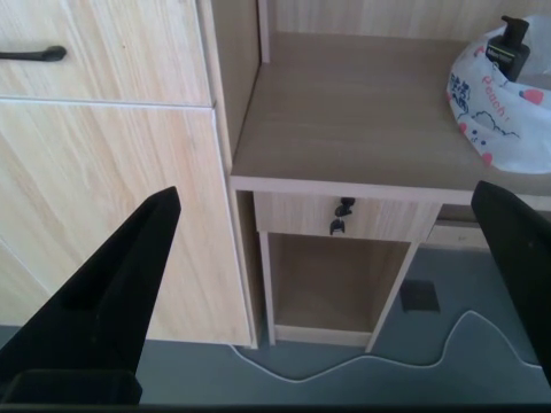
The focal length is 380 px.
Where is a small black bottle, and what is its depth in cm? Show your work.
Position in the image: (507, 52)
Opposite edges: (492, 38), (528, 56)
Apparent size = sqrt((528 - 492)^2 + (56 - 38)^2) = 40 px
True size ≈ 6.0 cm
Distance = focal length * true size / apparent size = 380 * 6.0 / 40 = 57.0 cm
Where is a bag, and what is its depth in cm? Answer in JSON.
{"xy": [533, 127], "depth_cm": 49.2}
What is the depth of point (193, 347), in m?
1.01
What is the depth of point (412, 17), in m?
0.73
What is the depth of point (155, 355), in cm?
99.8
